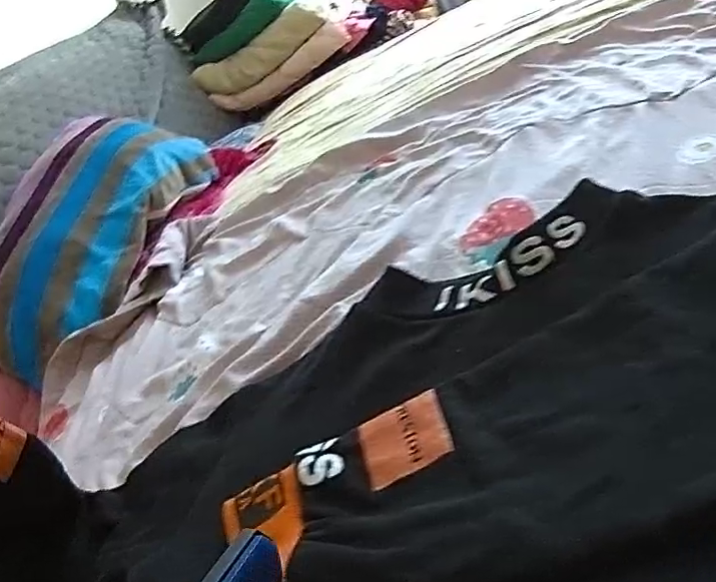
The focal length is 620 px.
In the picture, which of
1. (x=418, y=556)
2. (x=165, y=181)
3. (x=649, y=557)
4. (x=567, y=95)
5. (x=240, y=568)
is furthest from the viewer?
(x=165, y=181)

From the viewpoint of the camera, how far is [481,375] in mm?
282

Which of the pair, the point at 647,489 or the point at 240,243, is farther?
the point at 240,243

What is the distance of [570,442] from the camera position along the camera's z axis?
21.5 centimetres

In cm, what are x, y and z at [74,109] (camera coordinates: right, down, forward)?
(-72.8, -45.5, 137.6)

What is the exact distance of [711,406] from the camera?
186 millimetres

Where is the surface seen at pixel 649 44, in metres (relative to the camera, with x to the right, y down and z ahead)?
(0.268, -0.253, 0.523)

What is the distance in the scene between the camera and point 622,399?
216 millimetres

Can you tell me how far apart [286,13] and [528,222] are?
1.634 metres

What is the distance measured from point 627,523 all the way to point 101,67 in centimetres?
174.4

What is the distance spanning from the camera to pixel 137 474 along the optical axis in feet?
1.271

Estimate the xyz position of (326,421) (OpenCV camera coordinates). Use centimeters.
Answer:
(-1.8, 6.8, 32.2)

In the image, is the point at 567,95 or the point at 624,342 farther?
the point at 567,95

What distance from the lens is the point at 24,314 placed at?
76.8 cm

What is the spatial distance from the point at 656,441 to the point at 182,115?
5.667 feet

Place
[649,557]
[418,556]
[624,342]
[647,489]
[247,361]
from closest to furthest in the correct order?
[649,557]
[647,489]
[418,556]
[624,342]
[247,361]

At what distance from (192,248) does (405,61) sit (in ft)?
2.125

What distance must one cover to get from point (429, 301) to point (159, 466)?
0.672ft

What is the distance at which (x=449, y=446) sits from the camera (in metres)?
0.256

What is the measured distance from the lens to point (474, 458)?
241mm

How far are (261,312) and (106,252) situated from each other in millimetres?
435

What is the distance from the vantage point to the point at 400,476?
26.0 cm

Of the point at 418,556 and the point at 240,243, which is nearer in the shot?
the point at 418,556
